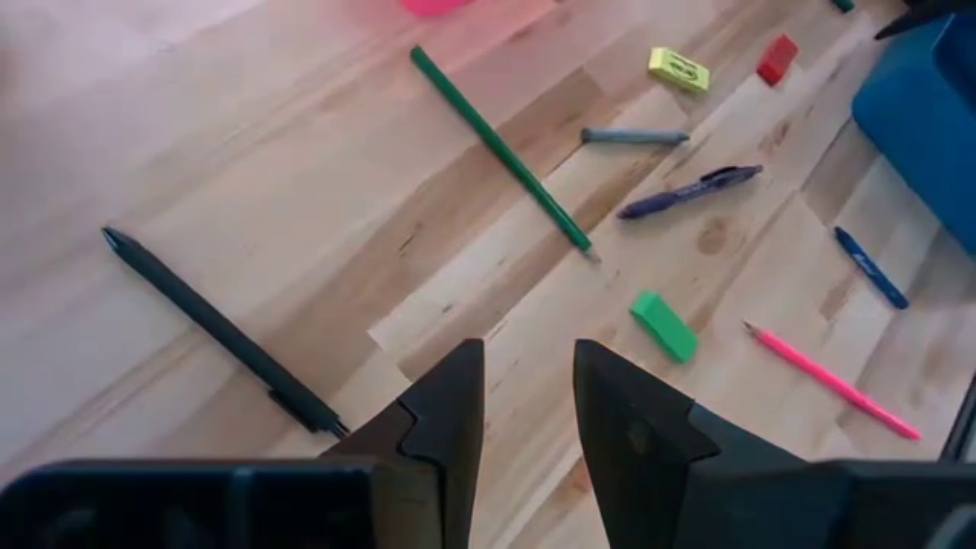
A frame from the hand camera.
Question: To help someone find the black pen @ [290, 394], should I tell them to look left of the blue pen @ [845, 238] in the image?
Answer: yes

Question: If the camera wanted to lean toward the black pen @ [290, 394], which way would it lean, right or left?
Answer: left

